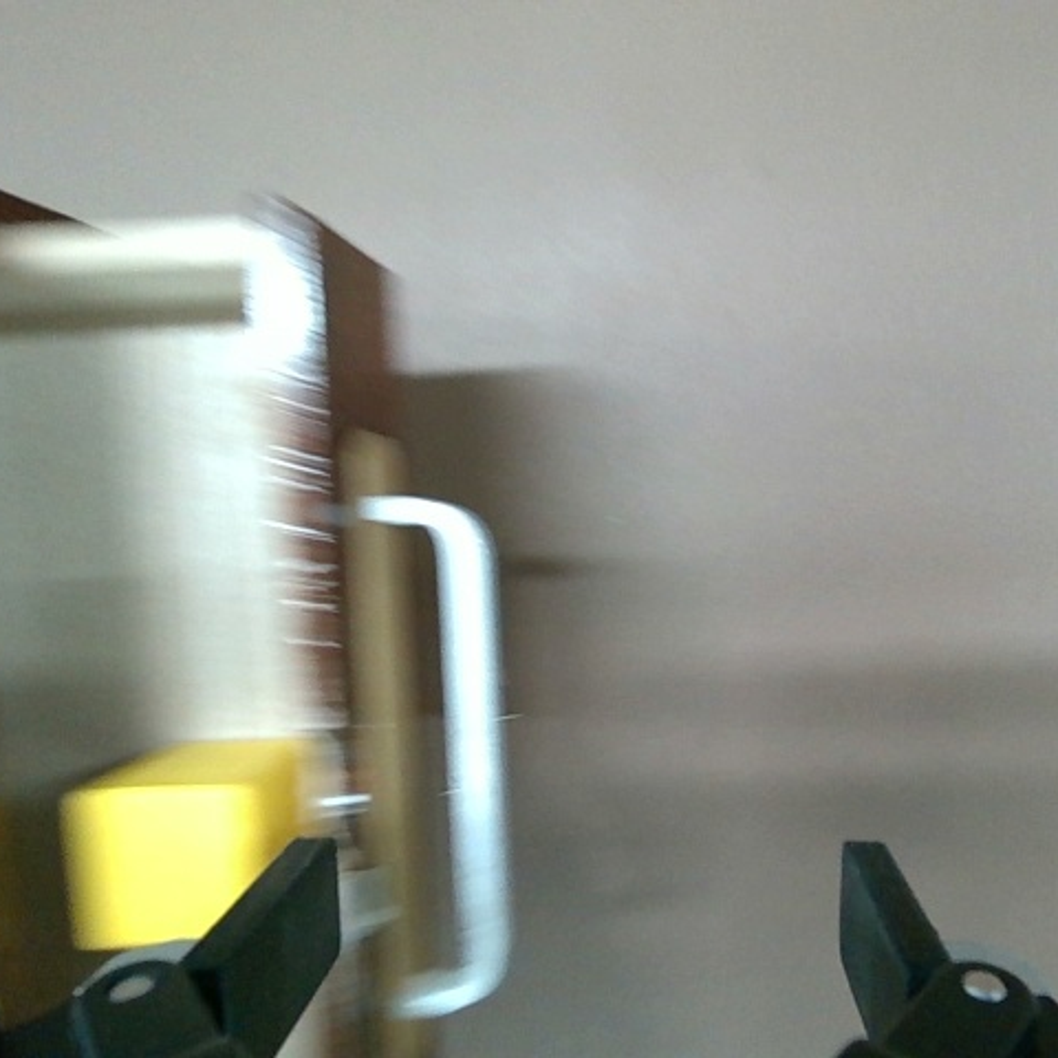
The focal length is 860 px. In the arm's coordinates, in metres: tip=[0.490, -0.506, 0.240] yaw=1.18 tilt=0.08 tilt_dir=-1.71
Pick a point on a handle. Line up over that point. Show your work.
Handle: at (435, 992)
Where the gripper would land: (665, 611)
Gap right in the image ≈ -0.068 m
Gap up in the image ≈ -0.096 m
Image right, in the arm's axes = (cos(yaw), sin(yaw)) = (cos(1.18), sin(1.18)) = (0.381, 0.925)
Image up, in the arm's axes = (-sin(yaw), cos(yaw)) = (-0.925, 0.381)
Move = gap right × image right + gap up × image up = -0.068 × (0.381, 0.925) + (-0.096) × (-0.925, 0.381) = (0.063, -0.099) m
New position = tip + move = (0.490, -0.506) + (0.063, -0.099) = (0.553, -0.605) m
Distance to move = √(0.063² + (-0.099)²) = 0.117 m
Lined up before the move (within 0.02 m)? 0.117 ≥ 0.02, so no
